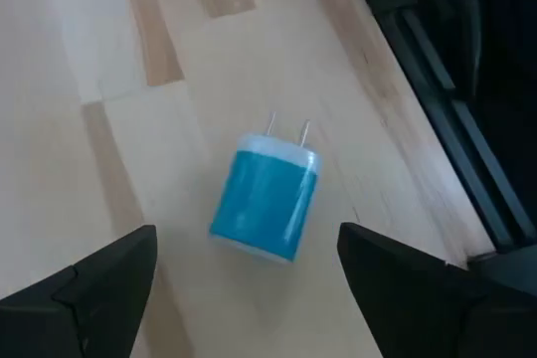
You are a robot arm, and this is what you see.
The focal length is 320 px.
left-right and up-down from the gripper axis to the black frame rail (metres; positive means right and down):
(+0.09, -0.03)
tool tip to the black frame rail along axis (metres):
0.05
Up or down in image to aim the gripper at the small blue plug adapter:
up
